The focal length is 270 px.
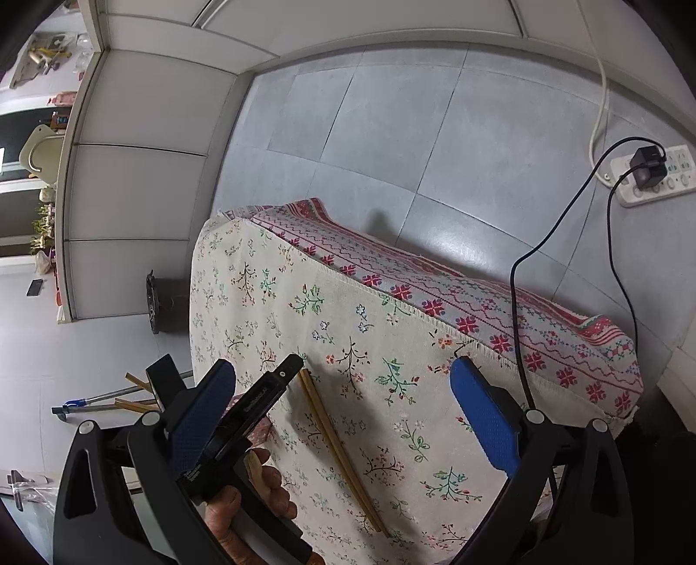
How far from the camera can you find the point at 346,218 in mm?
590

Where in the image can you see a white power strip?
(667, 190)

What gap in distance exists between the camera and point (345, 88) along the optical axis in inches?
22.16

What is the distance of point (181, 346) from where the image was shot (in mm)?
1046

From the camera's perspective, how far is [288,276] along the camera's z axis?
0.950 ft

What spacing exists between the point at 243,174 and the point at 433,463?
1051mm

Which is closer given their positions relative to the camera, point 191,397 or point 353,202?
point 191,397

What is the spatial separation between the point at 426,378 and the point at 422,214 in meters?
0.354

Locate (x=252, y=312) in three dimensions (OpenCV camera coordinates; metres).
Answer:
(-0.128, 0.036, 0.362)

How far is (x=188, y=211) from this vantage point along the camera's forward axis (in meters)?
1.058

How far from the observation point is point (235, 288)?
368mm

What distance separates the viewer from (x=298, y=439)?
0.307 meters

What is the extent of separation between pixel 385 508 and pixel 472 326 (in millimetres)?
222

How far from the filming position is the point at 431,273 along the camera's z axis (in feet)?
0.790

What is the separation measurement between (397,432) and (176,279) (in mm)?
1174

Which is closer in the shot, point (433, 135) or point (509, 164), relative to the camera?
point (509, 164)

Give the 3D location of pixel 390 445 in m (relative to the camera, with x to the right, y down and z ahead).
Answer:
(0.043, 0.146, 0.213)

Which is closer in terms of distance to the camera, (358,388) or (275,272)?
(358,388)
